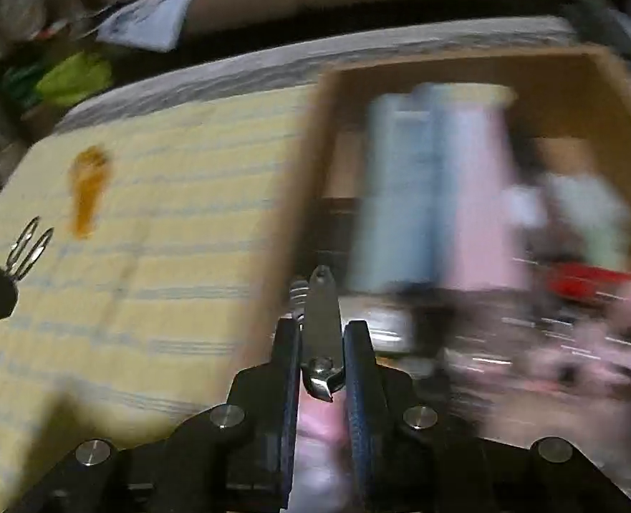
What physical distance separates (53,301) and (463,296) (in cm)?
35.3

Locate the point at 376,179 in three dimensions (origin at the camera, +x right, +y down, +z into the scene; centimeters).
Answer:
(3.7, -4.7, 26.7)

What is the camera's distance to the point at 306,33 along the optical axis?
964 mm

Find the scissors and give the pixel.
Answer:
(30,253)

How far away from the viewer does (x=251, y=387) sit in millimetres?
93

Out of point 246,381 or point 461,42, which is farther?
point 461,42

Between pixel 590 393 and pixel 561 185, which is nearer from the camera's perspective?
pixel 590 393

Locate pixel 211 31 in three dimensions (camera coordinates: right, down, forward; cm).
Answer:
(-26.2, -55.2, 97.4)

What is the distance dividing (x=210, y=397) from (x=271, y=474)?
0.219 meters

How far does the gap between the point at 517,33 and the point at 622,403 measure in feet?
1.594

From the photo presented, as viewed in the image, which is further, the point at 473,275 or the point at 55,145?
the point at 55,145

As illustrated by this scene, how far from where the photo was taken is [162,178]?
0.439 meters

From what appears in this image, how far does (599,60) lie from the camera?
0.822 ft

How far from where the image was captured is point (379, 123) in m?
0.301

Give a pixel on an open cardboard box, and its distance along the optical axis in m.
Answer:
(291, 233), 0.223 m

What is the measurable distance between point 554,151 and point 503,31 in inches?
9.85

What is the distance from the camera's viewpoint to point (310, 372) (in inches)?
4.20

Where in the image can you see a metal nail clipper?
(321, 319)

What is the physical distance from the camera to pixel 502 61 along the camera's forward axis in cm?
28.3

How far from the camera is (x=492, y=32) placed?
1.548 feet
